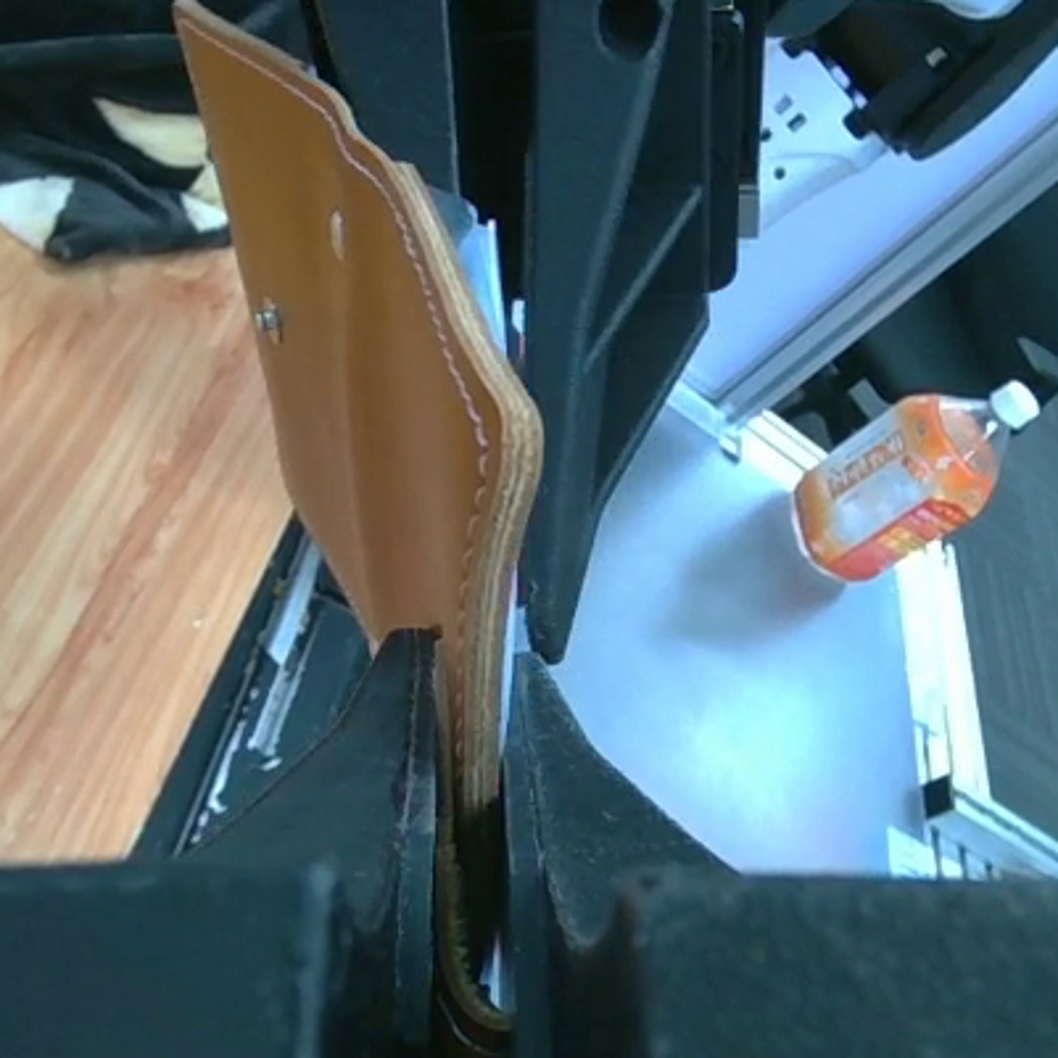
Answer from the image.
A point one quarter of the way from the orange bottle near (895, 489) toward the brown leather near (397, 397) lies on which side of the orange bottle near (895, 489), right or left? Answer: left
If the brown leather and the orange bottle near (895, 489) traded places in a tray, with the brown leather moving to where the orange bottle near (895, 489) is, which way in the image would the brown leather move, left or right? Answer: right
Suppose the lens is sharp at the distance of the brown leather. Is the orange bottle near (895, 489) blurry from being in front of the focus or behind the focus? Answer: behind the focus
